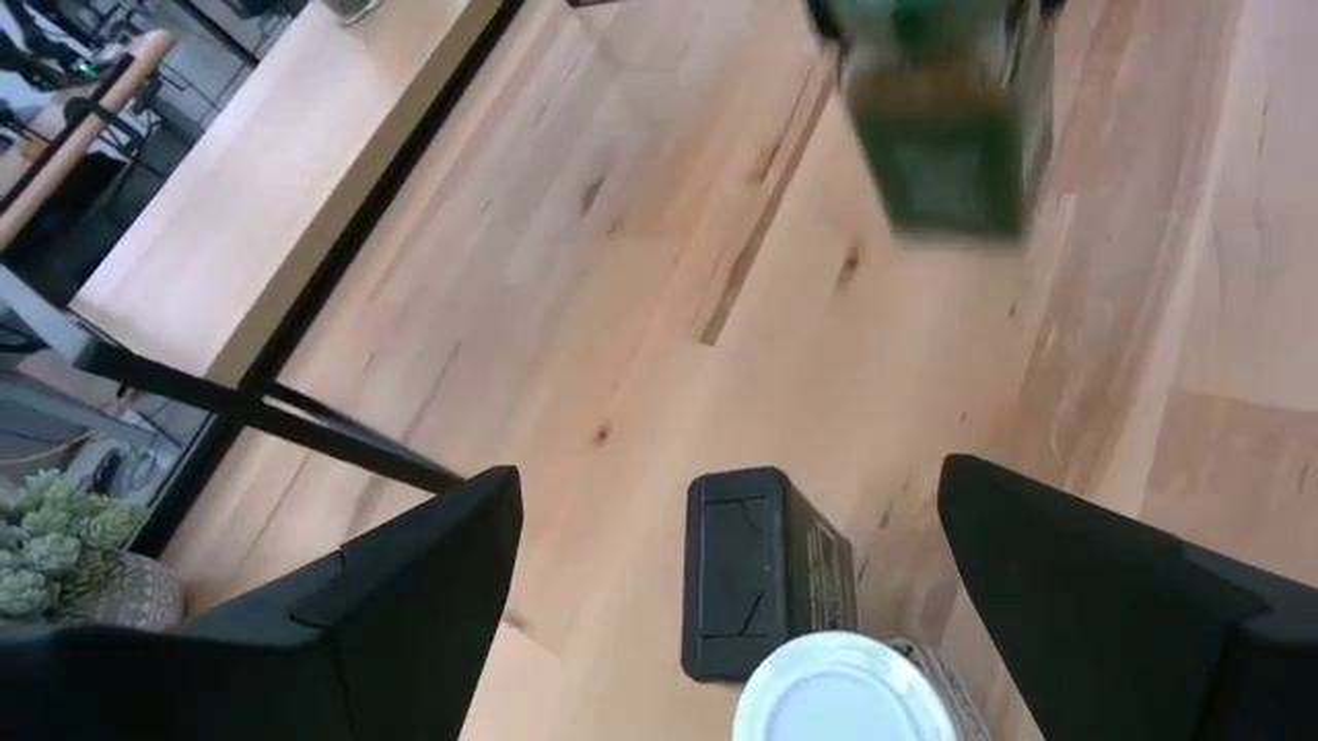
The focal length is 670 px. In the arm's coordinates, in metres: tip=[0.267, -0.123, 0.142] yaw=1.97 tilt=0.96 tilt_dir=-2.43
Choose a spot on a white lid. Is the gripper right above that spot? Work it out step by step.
White lid: at (835, 688)
Spot straight below the gripper: (877, 641)
Gap right in the image ≈ 0.004 m
Gap up in the image ≈ -0.026 m
Image right, in the arm's axes = (cos(yaw), sin(yaw)) = (cos(1.97), sin(1.97)) = (-0.389, 0.921)
Image up, in the arm's axes = (-sin(yaw), cos(yaw)) = (-0.921, -0.389)
Move = gap right × image right + gap up × image up = 0.004 × (-0.389, 0.921) + (-0.026) × (-0.921, -0.389) = (0.022, 0.014) m
Target = tip + move = (0.267, -0.123) + (0.022, 0.014) = (0.289, -0.109) m
Distance to move = √(0.022² + 0.014²) = 0.026 m
Lined up (within 0.02 m)? 0.026 ≥ 0.02, so no
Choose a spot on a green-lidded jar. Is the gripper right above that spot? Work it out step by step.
Green-lidded jar: at (950, 58)
Spot straight below the gripper: (877, 641)
Gap right in the image ≈ 0.054 m
Gap up in the image ≈ 0.092 m
Image right, in the arm's axes = (cos(yaw), sin(yaw)) = (cos(1.97), sin(1.97)) = (-0.389, 0.921)
Image up, in the arm's axes = (-sin(yaw), cos(yaw)) = (-0.921, -0.389)
Move = gap right × image right + gap up × image up = 0.054 × (-0.389, 0.921) + 0.092 × (-0.921, -0.389) = (-0.106, 0.014) m
Target = tip + move = (0.267, -0.123) + (-0.106, 0.014) = (0.161, -0.109) m
Distance to move = √((-0.106)² + 0.014²) = 0.107 m
Lined up (within 0.02 m)? 0.107 ≥ 0.02, so no
